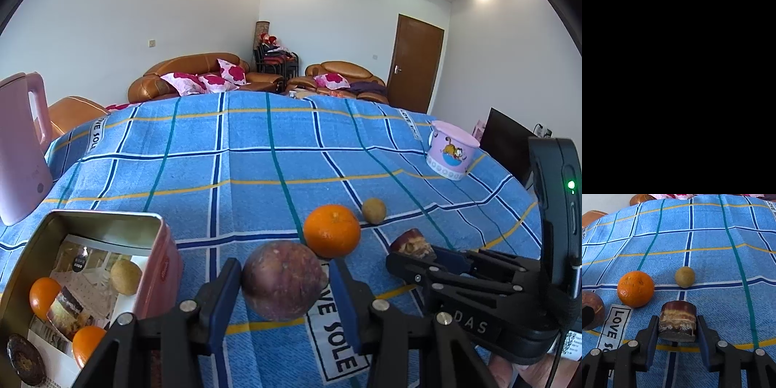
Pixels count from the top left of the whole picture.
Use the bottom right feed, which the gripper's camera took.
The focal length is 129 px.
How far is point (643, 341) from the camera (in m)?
0.08
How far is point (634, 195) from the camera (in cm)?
197.5
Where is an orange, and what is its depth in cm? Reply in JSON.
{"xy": [635, 288], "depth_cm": 13.6}
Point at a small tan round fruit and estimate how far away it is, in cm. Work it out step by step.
Location: (684, 276)
Opposite edges: (677, 285), (692, 269)
Span in the image = sqrt((692 - 677)^2 + (285 - 269)^2) = 22 px
True span: about 2.6 cm
Distance from the camera = focal length * true span / span in the image = 129 * 2.6 / 22 = 15.2 cm
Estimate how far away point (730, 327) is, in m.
0.11
